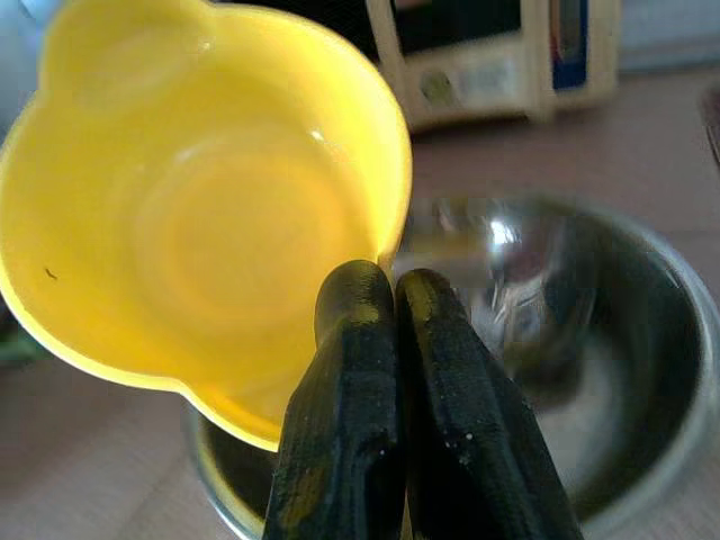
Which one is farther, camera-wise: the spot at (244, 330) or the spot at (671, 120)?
The spot at (671, 120).
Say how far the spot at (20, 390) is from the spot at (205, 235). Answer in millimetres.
Approx. 175 mm.
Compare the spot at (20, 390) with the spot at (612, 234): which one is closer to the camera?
The spot at (612, 234).
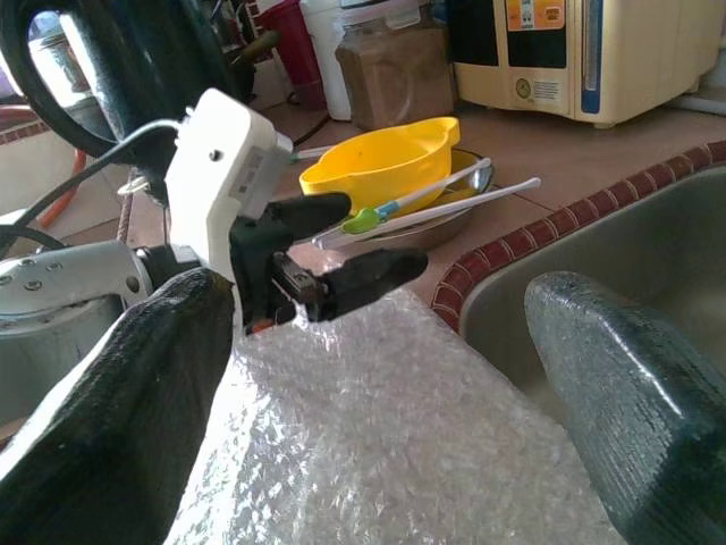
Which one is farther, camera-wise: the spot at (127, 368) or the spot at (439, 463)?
The spot at (439, 463).
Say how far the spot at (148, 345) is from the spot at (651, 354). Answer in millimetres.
Approx. 73 mm.
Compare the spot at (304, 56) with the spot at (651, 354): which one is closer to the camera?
The spot at (651, 354).
